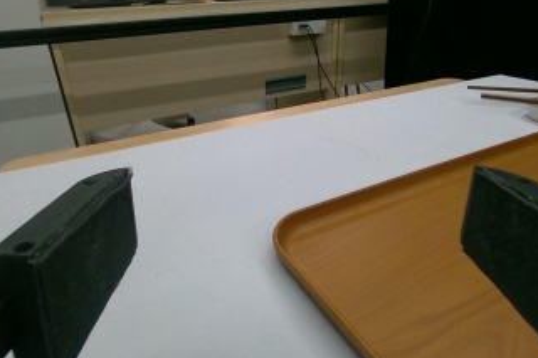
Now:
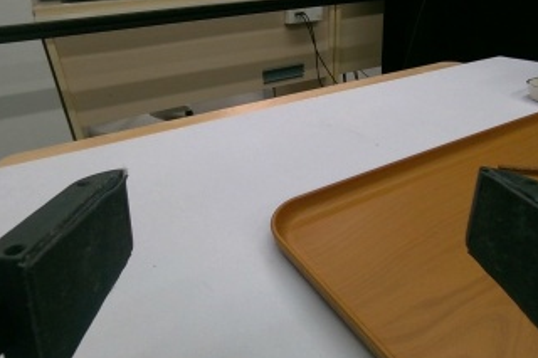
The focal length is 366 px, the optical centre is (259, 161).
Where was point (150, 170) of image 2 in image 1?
[154, 179]
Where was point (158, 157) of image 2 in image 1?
[162, 165]
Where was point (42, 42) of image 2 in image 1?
[49, 47]
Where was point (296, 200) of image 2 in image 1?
[298, 214]
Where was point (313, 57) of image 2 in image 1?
[316, 69]
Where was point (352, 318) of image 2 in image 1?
[351, 332]
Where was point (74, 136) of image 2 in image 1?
[77, 143]
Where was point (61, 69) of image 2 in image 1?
[66, 74]
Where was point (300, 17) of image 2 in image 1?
[303, 29]
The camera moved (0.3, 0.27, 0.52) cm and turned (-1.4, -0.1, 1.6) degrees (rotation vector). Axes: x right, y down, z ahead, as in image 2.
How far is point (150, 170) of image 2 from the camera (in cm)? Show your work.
Same point in image 1: (154, 179)
Lens distortion: small
Without the rotation = (154, 179) rotated by (1.4, 0.1, -1.6) degrees = (155, 173)
Shift in x = 155 − 150 = 5 px, too small to triangulate
Depth ≈ 34.0 cm
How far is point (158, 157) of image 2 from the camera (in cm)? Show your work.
Same point in image 1: (162, 165)
Lens distortion: small
Without the rotation = (162, 165) rotated by (1.4, 0.1, -1.6) degrees = (163, 159)
Shift in x = 163 − 158 = 5 px, too small to triangulate
Depth ≈ 36.7 cm
